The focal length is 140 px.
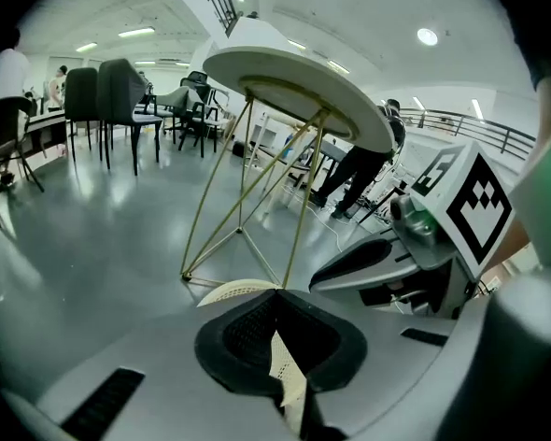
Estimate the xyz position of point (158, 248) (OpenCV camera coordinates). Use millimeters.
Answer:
(-544, 129, 540)

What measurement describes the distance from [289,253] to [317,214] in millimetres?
891

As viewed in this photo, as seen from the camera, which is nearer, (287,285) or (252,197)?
(287,285)

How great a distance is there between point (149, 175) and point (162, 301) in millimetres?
1052

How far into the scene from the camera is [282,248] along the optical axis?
0.912 metres

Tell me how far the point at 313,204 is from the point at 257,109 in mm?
3336

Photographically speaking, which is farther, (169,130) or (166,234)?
(169,130)

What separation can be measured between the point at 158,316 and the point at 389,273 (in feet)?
2.064

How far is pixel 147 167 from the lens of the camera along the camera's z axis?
96.5 cm

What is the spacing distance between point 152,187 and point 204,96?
2.222 meters

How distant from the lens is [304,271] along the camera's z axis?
0.823 metres

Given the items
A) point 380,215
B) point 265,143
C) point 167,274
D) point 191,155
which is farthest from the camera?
point 265,143

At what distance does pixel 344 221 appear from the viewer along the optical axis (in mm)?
1814

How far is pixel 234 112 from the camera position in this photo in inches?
131.02

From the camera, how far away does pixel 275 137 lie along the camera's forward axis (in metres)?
3.664

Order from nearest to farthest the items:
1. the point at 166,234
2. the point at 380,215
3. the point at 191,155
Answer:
the point at 166,234 → the point at 191,155 → the point at 380,215

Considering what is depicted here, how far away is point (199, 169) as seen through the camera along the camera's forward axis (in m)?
1.316

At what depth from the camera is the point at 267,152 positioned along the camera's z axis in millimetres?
1029

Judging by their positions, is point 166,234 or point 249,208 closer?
point 166,234

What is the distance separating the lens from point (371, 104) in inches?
5.42

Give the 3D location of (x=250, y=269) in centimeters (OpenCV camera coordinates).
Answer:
(-12.4, 24.6, 68.0)

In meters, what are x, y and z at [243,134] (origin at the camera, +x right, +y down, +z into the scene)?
(-0.860, -2.318, 3.393)

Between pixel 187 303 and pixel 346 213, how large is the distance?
219.7cm
